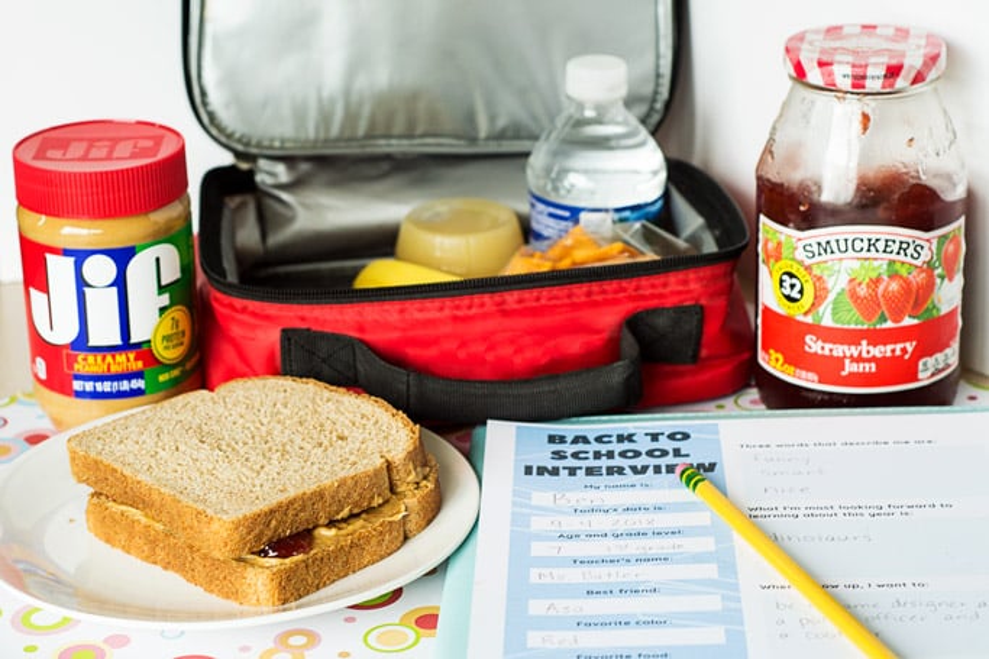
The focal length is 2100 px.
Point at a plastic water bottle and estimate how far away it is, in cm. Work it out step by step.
Location: (594, 158)
Edges: (584, 226), (611, 55)
Span in pixels = √((611 − 584)² + (226 − 55)²) = 173 px
Real span ≈ 8.5 cm
Distance from the camera = focal length × real span / span in pixels = 2100 × 8.5 / 173 = 103.2 cm
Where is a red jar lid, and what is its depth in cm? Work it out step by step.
Location: (100, 170)
Edges: (15, 174), (184, 164)
Span in pixels = √((184 − 15)² + (174 − 164)²) = 169 px
Real span ≈ 7.2 cm
Distance from the camera = focal length × real span / span in pixels = 2100 × 7.2 / 169 = 89.5 cm
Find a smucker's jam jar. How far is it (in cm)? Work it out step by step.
Location: (860, 225)
Edges: (855, 404), (866, 25)
Span in pixels = √((866 − 855)² + (404 − 25)²) = 379 px
Real span ≈ 16.1 cm
Distance from the camera = focal length × real span / span in pixels = 2100 × 16.1 / 379 = 89.2 cm
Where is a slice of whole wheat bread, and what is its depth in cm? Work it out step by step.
Location: (251, 461)
Edges: (74, 469), (424, 449)
Span in pixels = √((424 − 74)² + (469 − 449)²) = 351 px
Real span ≈ 14.0 cm
Distance from the camera = focal length × real span / span in pixels = 2100 × 14.0 / 351 = 83.8 cm
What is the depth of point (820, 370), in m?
0.899
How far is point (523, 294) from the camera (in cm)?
91.1
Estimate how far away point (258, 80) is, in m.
1.042
